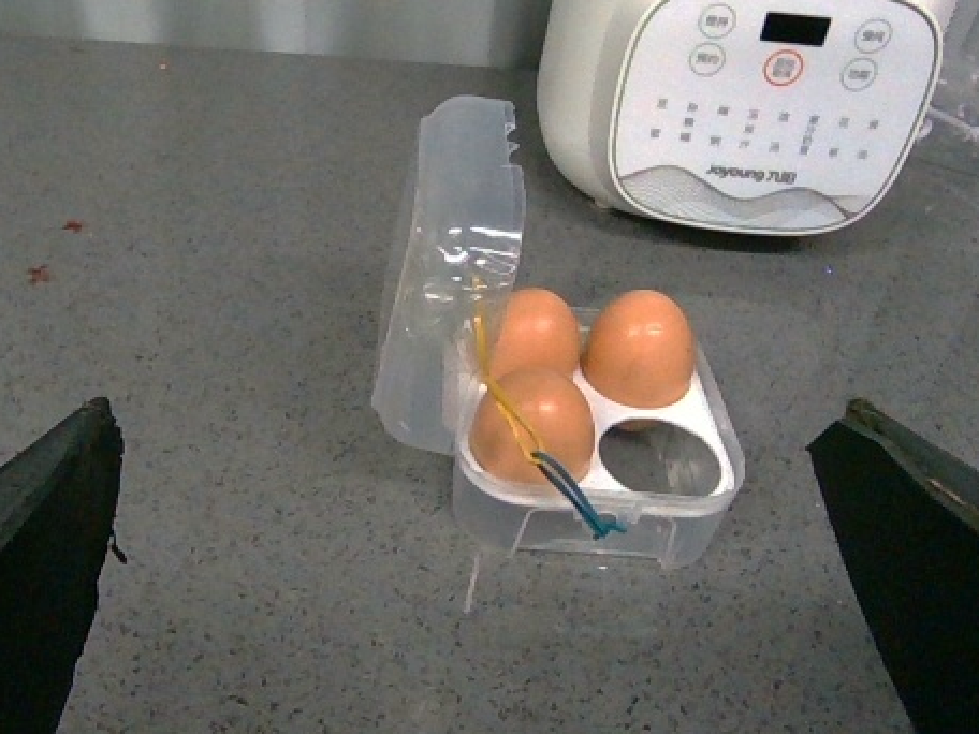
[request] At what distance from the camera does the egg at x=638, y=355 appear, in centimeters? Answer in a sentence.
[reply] The egg at x=638, y=355 lies at roughly 31.5 cm from the camera.
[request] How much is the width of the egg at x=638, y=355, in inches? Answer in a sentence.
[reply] The breadth of the egg at x=638, y=355 is about 1.6 in.
